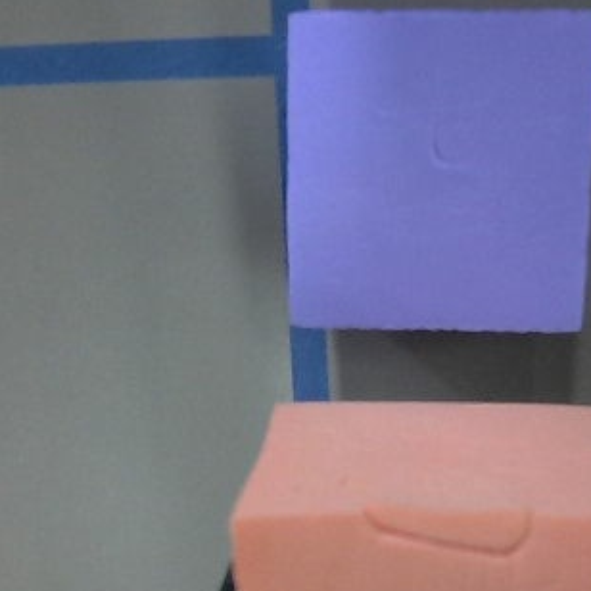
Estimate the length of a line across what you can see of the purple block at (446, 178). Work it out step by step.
Physical size: about 5.9 cm
Endpoints: (446, 12), (446, 329)
Apparent size = 329 - 12 = 317 px
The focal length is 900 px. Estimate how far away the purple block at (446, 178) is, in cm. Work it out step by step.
Depth = focal length * physical size / apparent size = 900 * 5.9 / 317 = 16.8 cm
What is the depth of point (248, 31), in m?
0.225
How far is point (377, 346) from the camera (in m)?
0.243
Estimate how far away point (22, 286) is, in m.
0.246
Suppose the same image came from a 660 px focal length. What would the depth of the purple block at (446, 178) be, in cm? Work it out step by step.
Depth = focal length * physical size / apparent size = 660 * 5.9 / 317 = 12.3 cm
